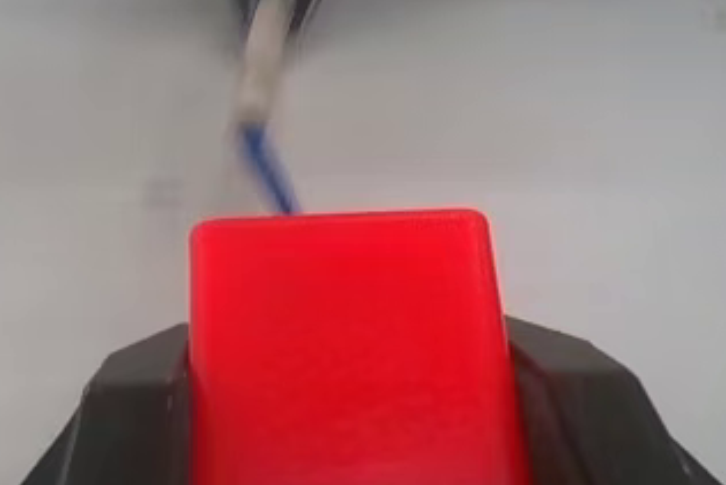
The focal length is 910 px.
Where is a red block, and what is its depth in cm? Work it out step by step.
Location: (354, 389)
Edge pixels: (195, 407), (516, 396)
Apparent size = √((516 − 195)² + (407 − 396)²) = 321 px
Actual size ≈ 2.8 cm
Depth = focal length × actual size ÷ apparent size = 910 × 2.8 ÷ 321 = 7.9 cm
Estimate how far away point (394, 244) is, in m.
0.088
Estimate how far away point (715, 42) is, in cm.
15.0
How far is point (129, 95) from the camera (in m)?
0.139
